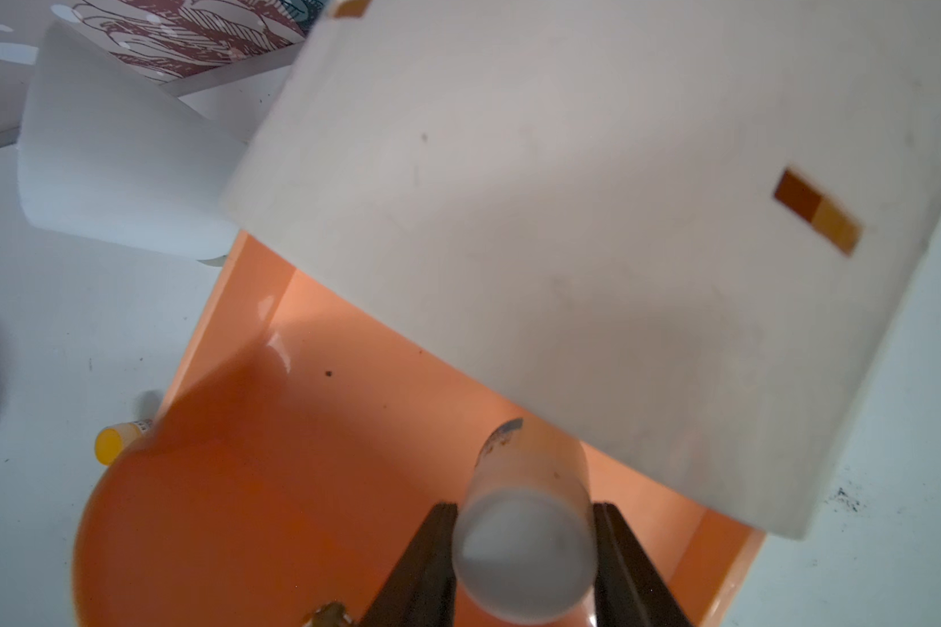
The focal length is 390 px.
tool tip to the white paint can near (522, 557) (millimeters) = 16
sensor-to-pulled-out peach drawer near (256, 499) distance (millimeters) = 149
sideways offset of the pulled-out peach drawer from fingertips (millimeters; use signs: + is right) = -103
